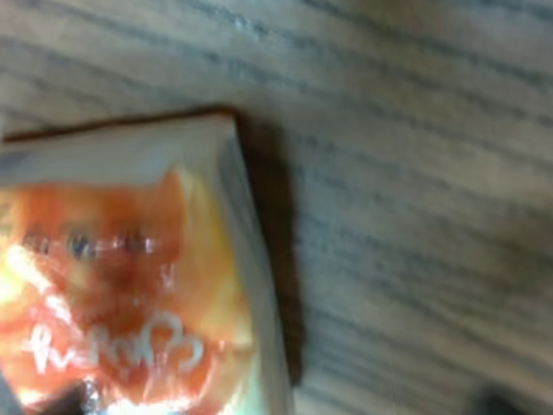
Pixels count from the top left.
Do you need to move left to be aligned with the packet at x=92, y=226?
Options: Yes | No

Yes

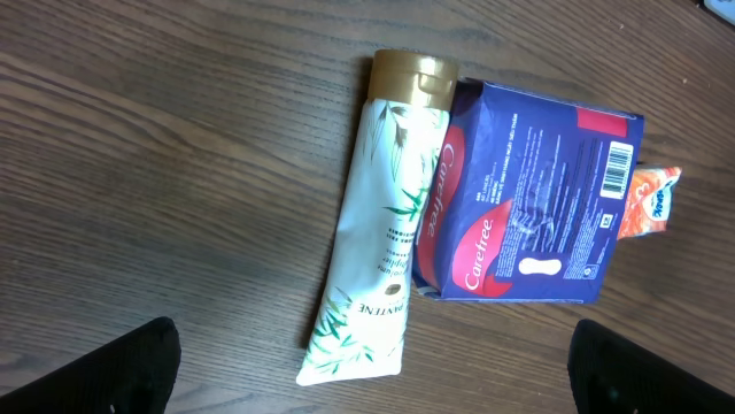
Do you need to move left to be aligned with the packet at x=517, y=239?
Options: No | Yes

No

